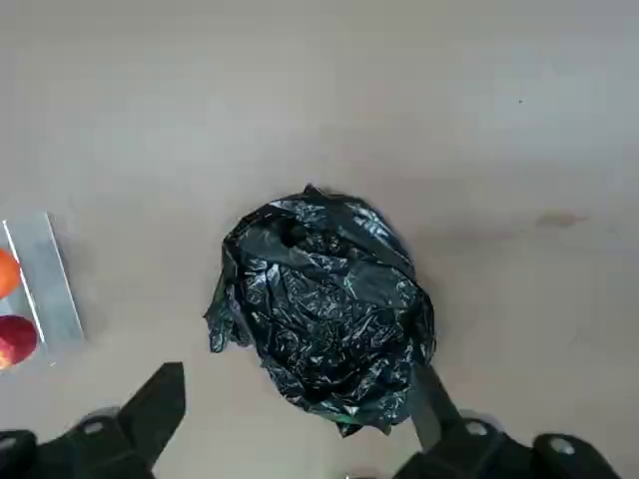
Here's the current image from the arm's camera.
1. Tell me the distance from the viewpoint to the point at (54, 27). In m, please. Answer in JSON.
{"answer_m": 0.554}
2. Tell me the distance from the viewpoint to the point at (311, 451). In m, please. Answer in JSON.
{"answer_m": 0.706}
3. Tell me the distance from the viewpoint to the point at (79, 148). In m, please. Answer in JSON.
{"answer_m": 0.592}
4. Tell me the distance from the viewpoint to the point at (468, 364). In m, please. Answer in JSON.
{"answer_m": 0.661}
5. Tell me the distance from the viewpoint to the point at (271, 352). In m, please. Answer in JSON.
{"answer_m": 0.641}
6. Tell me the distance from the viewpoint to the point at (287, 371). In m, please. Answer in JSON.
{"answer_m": 0.640}
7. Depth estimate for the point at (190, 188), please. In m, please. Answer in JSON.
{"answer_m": 0.602}
